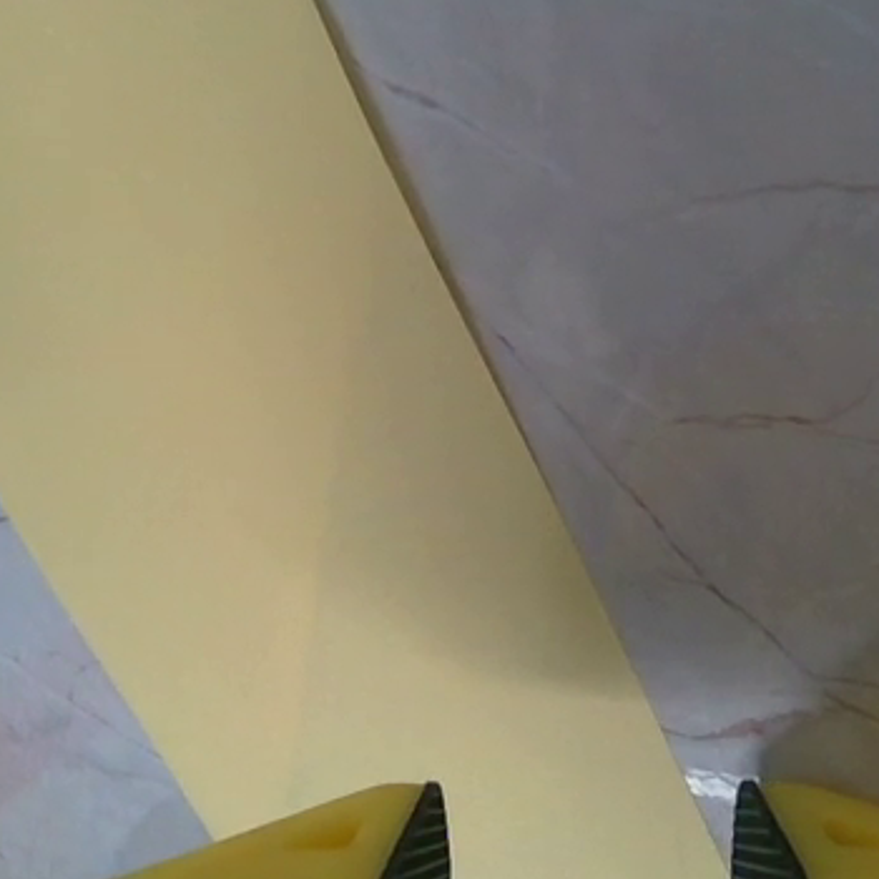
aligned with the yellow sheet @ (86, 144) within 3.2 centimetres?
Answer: no
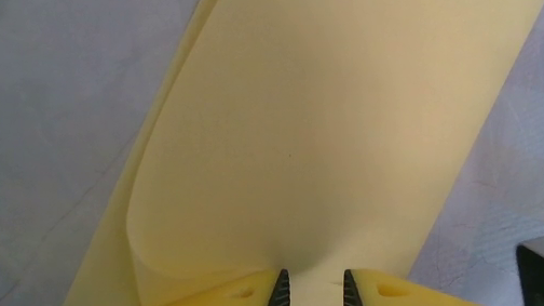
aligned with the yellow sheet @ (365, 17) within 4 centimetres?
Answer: no
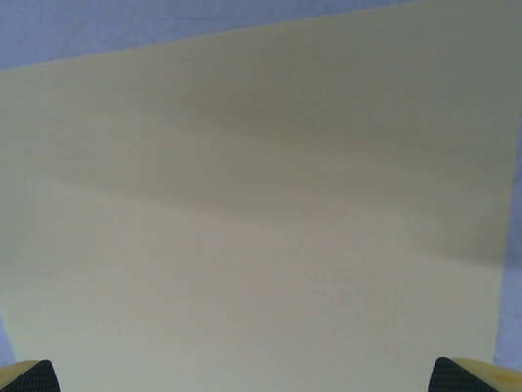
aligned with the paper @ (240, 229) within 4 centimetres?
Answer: yes
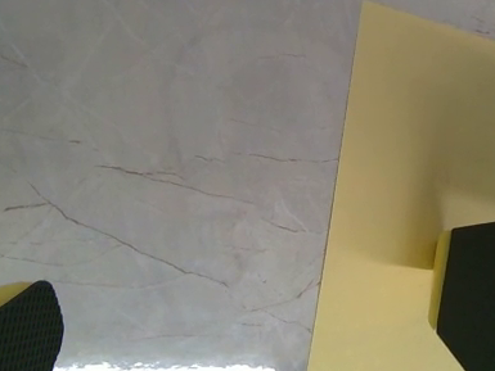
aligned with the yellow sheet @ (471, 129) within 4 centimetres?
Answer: no
